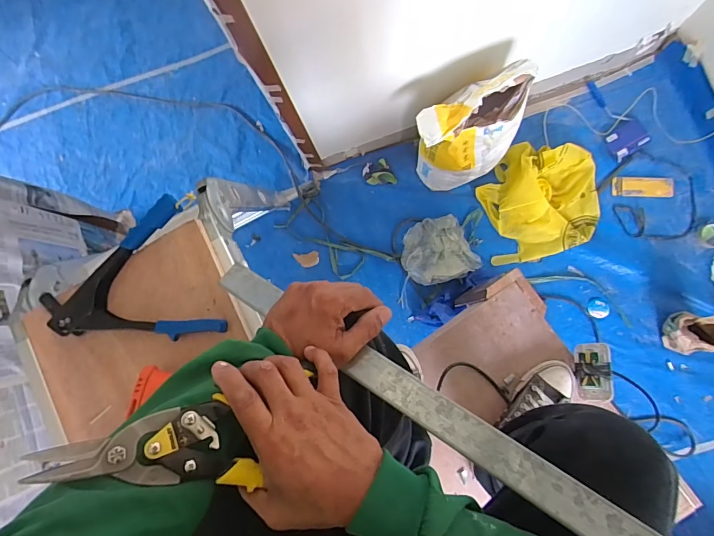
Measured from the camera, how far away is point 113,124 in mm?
1660

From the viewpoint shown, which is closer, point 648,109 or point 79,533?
point 79,533

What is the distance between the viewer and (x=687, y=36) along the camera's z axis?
1.291 m

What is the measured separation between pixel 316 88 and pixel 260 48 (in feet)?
0.861

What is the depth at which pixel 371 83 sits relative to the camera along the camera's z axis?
116.1cm

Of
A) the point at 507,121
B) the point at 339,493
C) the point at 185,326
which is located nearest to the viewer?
the point at 339,493

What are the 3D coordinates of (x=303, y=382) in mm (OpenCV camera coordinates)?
(-48, 101, 363)

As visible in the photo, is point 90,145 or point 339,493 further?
point 90,145

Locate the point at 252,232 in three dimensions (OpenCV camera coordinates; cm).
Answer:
(-39.3, -13.4, 154.9)

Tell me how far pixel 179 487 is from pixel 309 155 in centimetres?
124.5

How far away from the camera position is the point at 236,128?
161.6 cm

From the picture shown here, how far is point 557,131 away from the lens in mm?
1497

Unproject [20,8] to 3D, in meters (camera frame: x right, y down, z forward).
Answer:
(-1.427, -1.097, 1.739)

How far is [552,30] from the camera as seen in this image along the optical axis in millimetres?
1423

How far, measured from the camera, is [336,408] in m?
0.365

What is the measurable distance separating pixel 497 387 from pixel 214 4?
0.911 meters

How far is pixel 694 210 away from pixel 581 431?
1.375 m

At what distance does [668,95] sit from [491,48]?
26.59 inches

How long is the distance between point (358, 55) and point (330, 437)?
0.938 metres

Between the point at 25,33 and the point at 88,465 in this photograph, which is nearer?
the point at 88,465

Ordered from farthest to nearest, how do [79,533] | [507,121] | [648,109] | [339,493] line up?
1. [648,109]
2. [507,121]
3. [339,493]
4. [79,533]

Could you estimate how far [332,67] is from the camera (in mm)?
1033

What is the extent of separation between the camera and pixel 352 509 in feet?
1.072
